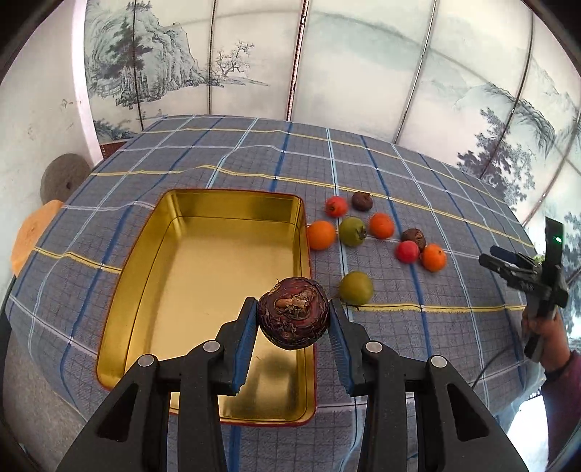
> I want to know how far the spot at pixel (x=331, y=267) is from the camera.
Somewhere near 264 millimeters.
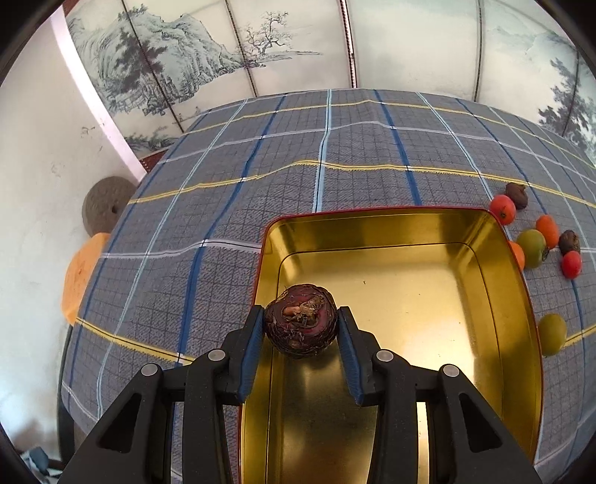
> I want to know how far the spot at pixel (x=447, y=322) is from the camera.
Somewhere near 142 millimeters.
